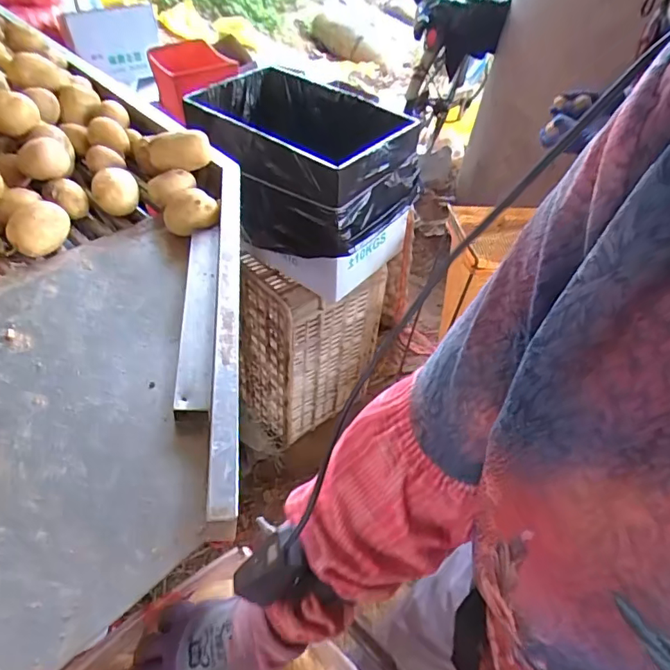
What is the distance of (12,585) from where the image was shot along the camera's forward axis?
394 millimetres

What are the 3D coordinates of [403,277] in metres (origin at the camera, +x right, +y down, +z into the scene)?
(0.182, -0.153, 1.328)

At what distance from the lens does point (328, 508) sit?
349 mm

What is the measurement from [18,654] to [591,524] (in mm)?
409

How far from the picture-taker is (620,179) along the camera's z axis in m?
0.176

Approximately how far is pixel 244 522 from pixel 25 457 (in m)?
0.716

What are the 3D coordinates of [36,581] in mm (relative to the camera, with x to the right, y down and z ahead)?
(-238, 197, 399)

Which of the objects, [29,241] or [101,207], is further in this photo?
[101,207]

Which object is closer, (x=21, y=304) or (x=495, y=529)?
(x=495, y=529)

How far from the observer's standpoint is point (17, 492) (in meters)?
0.443

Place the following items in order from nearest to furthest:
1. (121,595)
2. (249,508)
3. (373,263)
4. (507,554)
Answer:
(507,554)
(121,595)
(373,263)
(249,508)

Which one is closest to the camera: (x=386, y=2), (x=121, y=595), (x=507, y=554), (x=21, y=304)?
(x=507, y=554)

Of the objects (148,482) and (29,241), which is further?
(29,241)

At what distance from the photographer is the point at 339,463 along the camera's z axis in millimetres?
332

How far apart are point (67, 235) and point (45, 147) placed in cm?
11.4

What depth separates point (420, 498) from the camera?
12.00 inches

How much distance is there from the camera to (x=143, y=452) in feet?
1.564

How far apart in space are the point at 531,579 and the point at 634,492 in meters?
0.069

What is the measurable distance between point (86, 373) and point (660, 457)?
52.4cm

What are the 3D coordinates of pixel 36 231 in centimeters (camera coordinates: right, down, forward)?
(-36.0, -12.5, 60.4)

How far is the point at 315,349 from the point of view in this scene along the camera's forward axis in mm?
1070

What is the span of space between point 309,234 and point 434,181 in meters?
1.180

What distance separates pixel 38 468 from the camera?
45.9cm
